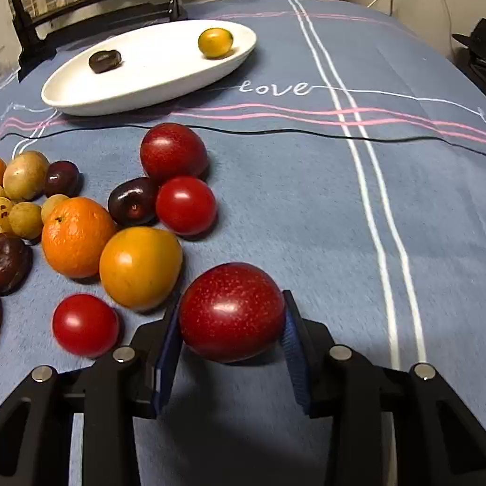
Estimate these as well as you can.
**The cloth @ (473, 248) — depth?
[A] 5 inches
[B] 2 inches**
[A] 5 inches

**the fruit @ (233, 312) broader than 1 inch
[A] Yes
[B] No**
[A] Yes

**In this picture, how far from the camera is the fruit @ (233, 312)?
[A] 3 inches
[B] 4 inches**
[B] 4 inches

